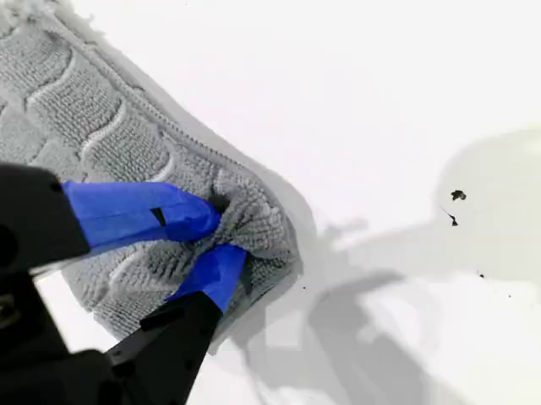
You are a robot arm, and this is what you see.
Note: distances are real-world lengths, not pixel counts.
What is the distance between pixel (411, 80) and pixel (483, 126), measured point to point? Estimated: 0.027 meters.
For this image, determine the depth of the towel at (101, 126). Close to 0.150 meters.
